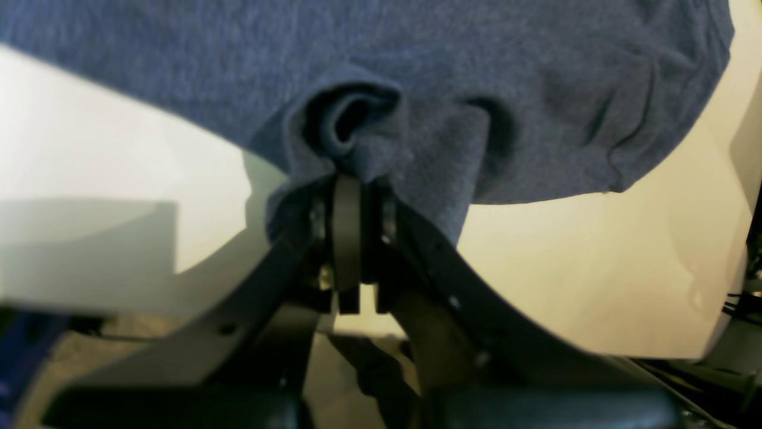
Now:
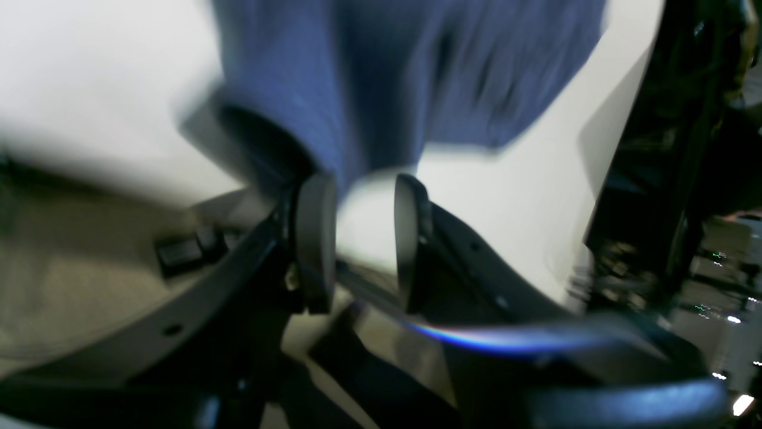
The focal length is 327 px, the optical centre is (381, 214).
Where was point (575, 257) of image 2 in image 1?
[728, 286]
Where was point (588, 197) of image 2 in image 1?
[744, 212]
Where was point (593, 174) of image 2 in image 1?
[747, 186]
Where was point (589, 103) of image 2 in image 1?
[741, 99]
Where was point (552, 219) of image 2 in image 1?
[685, 253]
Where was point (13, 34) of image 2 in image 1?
[85, 224]
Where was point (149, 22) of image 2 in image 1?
[194, 177]
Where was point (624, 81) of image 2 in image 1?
out of view
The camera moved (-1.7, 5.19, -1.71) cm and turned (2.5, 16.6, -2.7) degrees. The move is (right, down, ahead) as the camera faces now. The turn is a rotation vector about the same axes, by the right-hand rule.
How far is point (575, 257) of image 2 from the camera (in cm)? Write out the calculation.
Same point in image 1: (728, 286)
Lens distortion: small
Without the rotation = (728, 286) rotated by (-2.5, -16.6, 2.7) degrees = (570, 296)
Shift in y = 296 - 257 = 39 px
Pixels from centre = 296 - 214 = 82 px
Depth = (focal length * move down - pixels from centre * move ahead) / shift = (327 * 5.19 - 82 * (-1.71)) / 39 = (1697.13 - (-140.22)) / 39 = 1837.35 / 39 = 47.1 cm
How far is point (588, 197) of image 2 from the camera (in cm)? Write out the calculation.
Same point in image 1: (744, 212)
Lens distortion: too large to triangulate
Depth: about 44.1 cm
